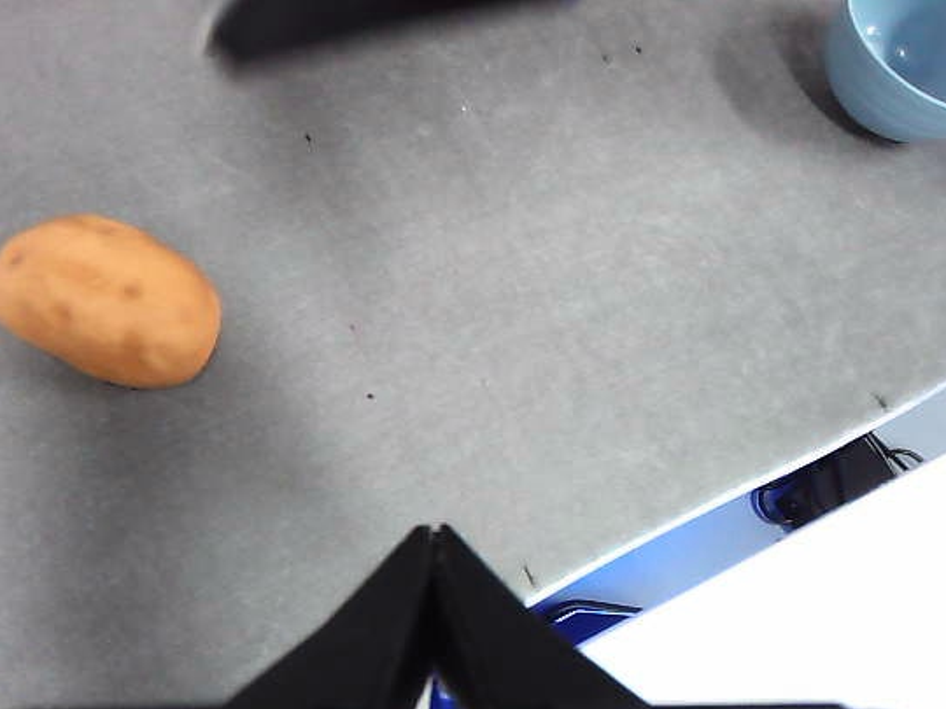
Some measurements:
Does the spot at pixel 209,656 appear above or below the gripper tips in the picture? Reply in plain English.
In the picture, the spot at pixel 209,656 is below the gripper tips.
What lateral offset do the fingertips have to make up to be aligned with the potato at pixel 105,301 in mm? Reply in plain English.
Relative to the jaws, the side-to-side position of the potato at pixel 105,301 is 127 mm left.
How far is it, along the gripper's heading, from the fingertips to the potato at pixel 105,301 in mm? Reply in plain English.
In the gripper's forward direction, the gap from the tips to the potato at pixel 105,301 measures 197 mm.
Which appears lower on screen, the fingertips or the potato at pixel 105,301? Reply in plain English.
In the photo, the fingertips appear lower than the potato at pixel 105,301.
